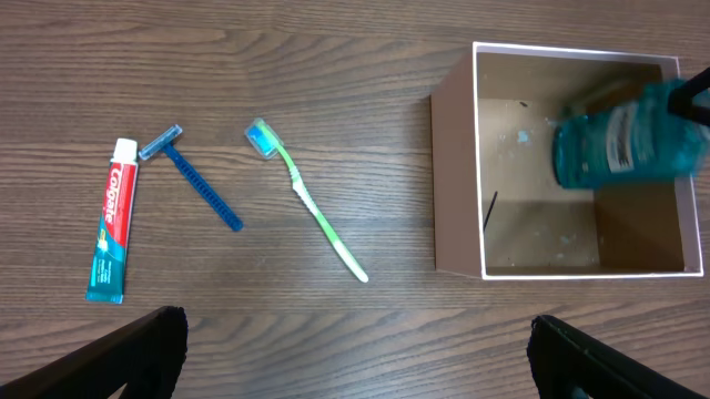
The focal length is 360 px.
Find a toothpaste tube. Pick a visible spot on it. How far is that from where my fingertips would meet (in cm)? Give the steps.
Where the fingertips would meet: pixel (352, 327), depth ~ 9.5 cm
Toothpaste tube: pixel (104, 289), depth ~ 31.1 cm
Forward = object depth - fingertip depth = 31.1 - 9.5 = 21.6 cm
Right of the fingertips ~ -21.8 cm
Down from the fingertips ~ 4.4 cm
Total distance = sqrt(forward**2 + right**2 + down**2) = sqrt(21.6**2 + (-21.8)**2 + 4.4**2) = 31.0 cm
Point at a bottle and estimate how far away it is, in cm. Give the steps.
Position in the image: (639, 142)
Opposite edges: (627, 103), (648, 180)
Size in pixels = sqrt((648 - 627)**2 + (180 - 103)**2) = 80 px
Physical size ~ 6.9 cm
Depth = focal length * physical size / size in pixels = 360 * 6.9 / 80 = 31.1 cm
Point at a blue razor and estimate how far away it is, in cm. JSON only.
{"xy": [161, 144], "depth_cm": 32.8}
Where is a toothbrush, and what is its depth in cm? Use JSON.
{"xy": [264, 140], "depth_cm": 34.5}
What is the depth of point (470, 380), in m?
0.351
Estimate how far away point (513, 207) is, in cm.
37.8
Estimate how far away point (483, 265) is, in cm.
26.2
